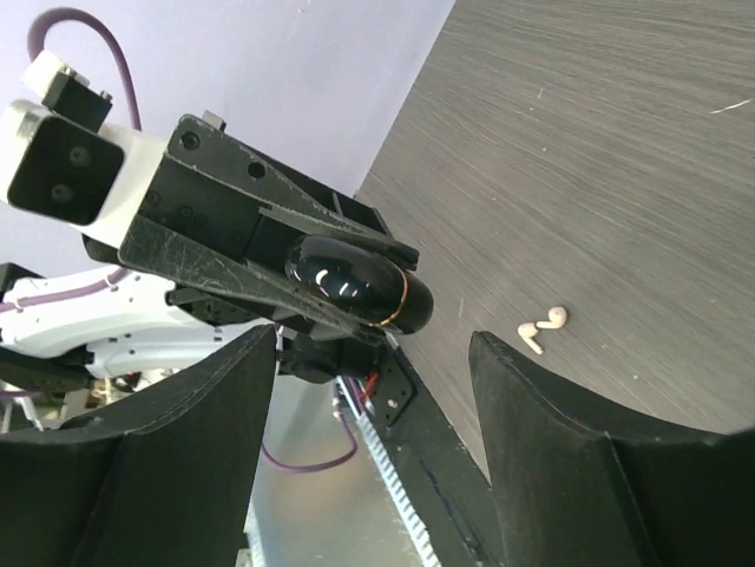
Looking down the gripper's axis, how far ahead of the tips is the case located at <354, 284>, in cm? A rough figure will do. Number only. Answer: 1
